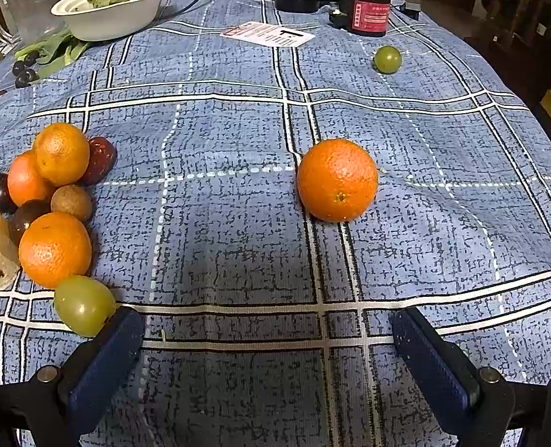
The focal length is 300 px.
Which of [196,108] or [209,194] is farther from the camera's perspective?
[196,108]

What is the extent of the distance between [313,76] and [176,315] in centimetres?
19.1

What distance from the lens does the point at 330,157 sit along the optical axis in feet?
0.385

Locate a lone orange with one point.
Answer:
[337, 179]

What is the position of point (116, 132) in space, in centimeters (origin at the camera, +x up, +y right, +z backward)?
(5.8, -10.2, -16.9)

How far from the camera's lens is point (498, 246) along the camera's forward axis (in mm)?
116

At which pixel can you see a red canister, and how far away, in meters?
[365, 13], 0.248 meters

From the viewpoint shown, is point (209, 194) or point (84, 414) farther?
point (209, 194)

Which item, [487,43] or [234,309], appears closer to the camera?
[234,309]

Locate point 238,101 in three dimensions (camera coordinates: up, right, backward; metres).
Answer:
(0.079, -0.024, -0.184)

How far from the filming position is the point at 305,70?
21.4cm

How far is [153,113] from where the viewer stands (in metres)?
0.178

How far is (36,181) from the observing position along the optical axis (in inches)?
4.79

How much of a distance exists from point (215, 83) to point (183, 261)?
0.444 ft

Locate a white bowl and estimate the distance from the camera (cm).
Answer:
(109, 9), 21.5 cm

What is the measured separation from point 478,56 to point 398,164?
0.209 metres

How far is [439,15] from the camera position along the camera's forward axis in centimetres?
248.5

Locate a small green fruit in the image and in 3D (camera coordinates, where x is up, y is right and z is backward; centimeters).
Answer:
(387, 59), at (13.4, 9.2, -21.0)

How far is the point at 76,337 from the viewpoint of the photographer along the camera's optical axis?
101 mm

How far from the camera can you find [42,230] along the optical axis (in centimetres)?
9.9

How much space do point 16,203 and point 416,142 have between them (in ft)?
0.784
